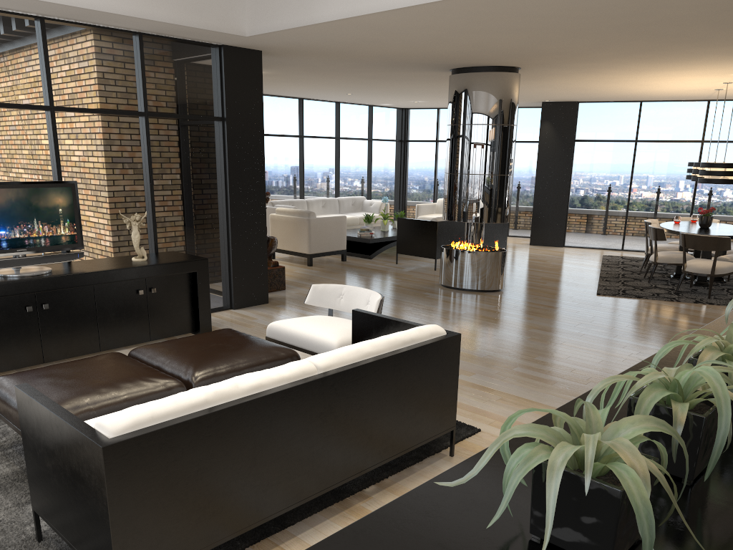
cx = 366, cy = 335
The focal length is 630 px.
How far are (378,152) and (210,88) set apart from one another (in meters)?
7.97

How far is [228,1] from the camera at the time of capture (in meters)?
5.69

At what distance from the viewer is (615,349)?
5.84 m

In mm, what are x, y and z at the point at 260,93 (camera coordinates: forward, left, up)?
(6764, 1138, 2591)

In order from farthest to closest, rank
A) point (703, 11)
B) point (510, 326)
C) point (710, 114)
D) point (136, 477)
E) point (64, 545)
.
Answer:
point (710, 114) → point (510, 326) → point (703, 11) → point (64, 545) → point (136, 477)

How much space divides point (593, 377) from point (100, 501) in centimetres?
400

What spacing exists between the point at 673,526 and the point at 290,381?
5.96ft

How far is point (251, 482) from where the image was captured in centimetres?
259

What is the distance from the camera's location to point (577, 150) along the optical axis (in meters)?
12.1

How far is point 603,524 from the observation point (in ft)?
3.17

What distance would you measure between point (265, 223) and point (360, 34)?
233 cm

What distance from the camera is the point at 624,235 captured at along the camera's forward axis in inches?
478

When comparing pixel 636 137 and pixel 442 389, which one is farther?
pixel 636 137

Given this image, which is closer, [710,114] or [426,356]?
[426,356]

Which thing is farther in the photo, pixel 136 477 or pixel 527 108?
pixel 527 108

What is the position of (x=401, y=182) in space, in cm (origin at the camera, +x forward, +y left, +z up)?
(1465, -82, 354)

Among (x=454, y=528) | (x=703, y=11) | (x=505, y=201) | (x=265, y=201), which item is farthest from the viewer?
(x=505, y=201)

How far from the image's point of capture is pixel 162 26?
5472 mm

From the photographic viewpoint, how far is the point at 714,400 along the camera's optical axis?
1.23 meters

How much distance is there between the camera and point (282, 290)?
321 inches

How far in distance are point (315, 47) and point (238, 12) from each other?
923mm

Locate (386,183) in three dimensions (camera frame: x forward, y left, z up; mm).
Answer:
(14441, -466, 3470)

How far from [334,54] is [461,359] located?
12.2 feet
